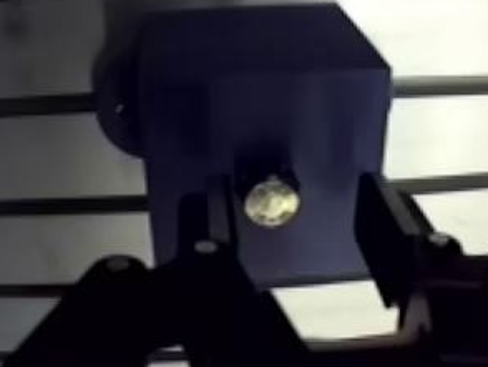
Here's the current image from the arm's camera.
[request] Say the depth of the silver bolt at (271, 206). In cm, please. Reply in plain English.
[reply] The estimated depth of the silver bolt at (271, 206) from the camera is 19 centimetres.
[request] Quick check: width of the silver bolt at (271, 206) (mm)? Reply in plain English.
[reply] In reality, the silver bolt at (271, 206) is 16 millimetres wide.
